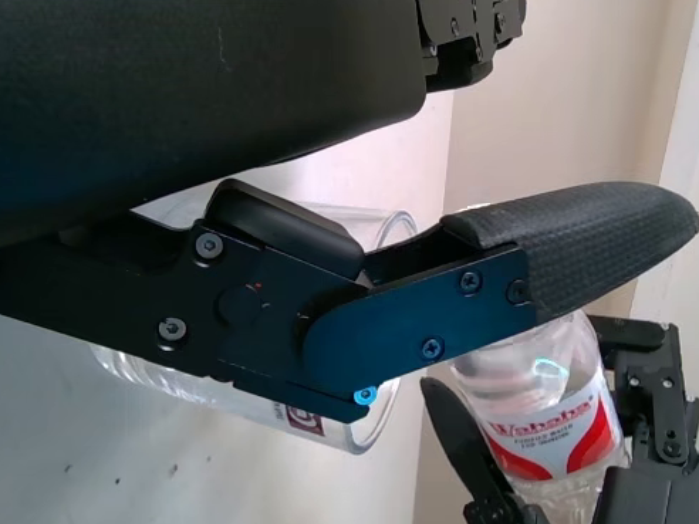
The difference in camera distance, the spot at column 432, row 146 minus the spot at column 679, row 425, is 359 millimeters.
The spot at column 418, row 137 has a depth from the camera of 507 millimeters.
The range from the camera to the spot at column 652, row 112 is 554 millimeters.
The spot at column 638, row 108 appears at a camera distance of 568 millimeters.
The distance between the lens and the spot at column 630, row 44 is 552 millimeters.
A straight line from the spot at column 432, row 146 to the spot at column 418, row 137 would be 56 millimeters long.
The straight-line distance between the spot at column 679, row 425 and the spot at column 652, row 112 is 457 millimeters.
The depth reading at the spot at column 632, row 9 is 540 millimeters.
